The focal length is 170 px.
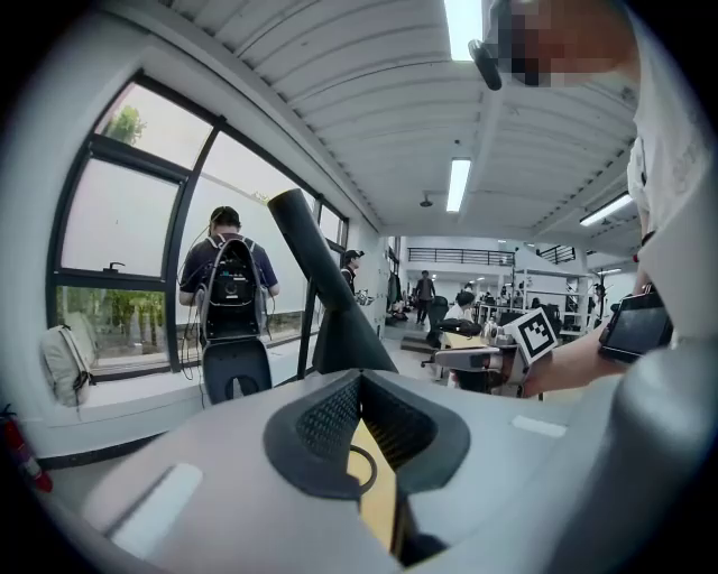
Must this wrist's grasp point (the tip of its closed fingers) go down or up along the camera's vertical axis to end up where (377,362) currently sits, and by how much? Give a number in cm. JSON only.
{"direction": "down", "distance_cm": 5.3}

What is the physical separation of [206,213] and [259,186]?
680 mm

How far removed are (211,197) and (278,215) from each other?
1.650m

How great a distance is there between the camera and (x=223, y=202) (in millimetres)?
1207

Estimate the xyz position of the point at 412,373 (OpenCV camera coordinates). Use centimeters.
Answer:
(79.2, 126.7, 223.5)

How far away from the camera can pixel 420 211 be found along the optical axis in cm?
325.6

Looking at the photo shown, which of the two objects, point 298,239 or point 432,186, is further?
point 432,186

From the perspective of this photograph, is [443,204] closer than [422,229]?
Yes

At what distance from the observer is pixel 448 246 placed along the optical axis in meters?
4.509

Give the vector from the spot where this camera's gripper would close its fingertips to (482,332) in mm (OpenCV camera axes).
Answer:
(1136, 365, 1204)

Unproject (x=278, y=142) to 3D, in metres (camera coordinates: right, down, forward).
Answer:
(-0.821, -1.505, 1.356)

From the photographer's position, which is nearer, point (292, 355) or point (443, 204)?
point (292, 355)

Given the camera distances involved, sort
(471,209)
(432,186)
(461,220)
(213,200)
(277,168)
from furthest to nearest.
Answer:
(461,220), (471,209), (432,186), (277,168), (213,200)

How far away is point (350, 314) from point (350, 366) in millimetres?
70

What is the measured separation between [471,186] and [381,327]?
118.18 inches

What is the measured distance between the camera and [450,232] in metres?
3.523

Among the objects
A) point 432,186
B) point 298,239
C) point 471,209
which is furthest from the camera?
point 471,209

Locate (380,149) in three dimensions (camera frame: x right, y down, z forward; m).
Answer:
(0.291, -1.716, 1.766)

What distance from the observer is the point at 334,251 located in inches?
117.95

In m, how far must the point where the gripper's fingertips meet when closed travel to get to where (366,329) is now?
0.123

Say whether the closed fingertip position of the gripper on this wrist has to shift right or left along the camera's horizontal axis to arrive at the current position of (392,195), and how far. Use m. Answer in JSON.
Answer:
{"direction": "right", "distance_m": 0.621}

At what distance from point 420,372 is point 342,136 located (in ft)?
10.833

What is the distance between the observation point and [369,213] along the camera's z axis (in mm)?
3391

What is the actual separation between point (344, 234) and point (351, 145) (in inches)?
67.14

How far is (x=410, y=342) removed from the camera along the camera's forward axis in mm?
3407

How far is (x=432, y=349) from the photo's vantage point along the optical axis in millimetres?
2997

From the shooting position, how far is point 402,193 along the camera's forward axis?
2720 millimetres
